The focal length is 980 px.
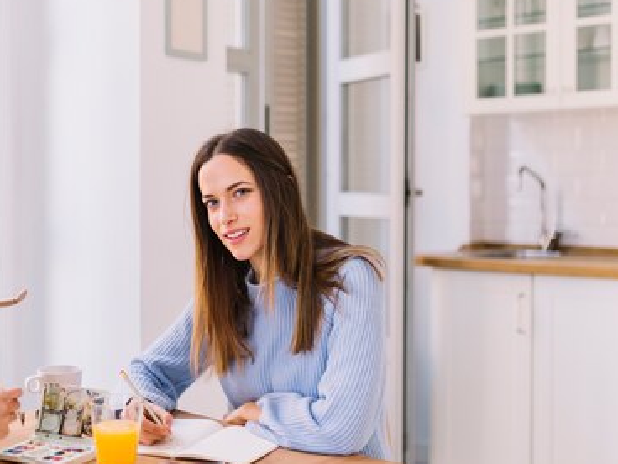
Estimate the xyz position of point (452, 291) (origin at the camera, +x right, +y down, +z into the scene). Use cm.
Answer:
(54, 22, 374)

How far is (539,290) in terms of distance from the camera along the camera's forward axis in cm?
352

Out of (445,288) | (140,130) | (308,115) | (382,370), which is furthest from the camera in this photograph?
(308,115)

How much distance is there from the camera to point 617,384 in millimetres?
3366

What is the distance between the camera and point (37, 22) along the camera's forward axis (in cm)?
319

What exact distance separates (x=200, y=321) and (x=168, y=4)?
4.51 ft

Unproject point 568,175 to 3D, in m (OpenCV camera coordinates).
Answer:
(1.04, -0.23, 4.04)

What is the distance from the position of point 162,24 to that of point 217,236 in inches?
47.6

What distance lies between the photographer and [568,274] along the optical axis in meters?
3.43

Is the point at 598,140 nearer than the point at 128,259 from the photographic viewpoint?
No

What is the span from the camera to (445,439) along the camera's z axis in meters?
3.77

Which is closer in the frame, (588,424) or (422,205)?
(588,424)

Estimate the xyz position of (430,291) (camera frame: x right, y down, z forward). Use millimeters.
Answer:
(493, 242, 4036)

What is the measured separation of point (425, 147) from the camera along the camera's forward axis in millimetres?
4297

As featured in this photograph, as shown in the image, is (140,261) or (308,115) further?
(308,115)

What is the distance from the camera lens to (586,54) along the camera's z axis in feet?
12.0

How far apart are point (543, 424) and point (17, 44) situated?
2246mm

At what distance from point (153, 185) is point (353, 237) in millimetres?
1393

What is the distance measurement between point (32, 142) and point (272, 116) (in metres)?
1.40

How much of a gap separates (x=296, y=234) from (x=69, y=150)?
1.41 metres

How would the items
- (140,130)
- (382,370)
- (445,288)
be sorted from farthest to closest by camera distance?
(445,288) > (140,130) > (382,370)

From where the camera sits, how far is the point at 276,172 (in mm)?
1973

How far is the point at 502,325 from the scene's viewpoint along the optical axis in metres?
3.61
